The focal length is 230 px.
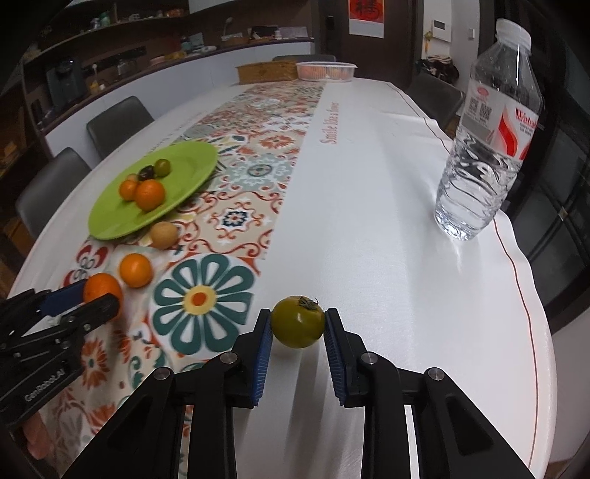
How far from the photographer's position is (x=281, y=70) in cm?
72.7

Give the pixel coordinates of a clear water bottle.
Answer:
(483, 147)

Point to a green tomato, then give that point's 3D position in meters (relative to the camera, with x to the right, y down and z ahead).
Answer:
(298,321), at (0.000, 0.032, 0.105)

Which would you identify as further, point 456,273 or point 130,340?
point 456,273

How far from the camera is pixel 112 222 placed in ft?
0.73

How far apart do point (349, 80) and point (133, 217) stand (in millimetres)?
943

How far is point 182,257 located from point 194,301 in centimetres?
5.2

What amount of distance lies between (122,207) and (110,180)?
18.0 cm

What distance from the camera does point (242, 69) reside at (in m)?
0.74

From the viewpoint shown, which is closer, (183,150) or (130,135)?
(183,150)

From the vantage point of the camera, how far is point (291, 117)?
40.6 cm

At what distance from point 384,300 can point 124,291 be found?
234 mm

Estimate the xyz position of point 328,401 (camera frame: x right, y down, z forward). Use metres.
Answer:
(0.018, 0.091, 0.119)

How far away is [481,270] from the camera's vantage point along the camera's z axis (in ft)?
0.55

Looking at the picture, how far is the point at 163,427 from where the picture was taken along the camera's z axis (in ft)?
0.14

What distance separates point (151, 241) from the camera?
19.0 cm

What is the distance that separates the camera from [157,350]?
0.14m

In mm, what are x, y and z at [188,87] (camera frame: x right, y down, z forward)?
(-821, -1240, 1208)

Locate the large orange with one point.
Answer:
[101,289]

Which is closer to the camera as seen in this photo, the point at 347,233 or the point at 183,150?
the point at 347,233
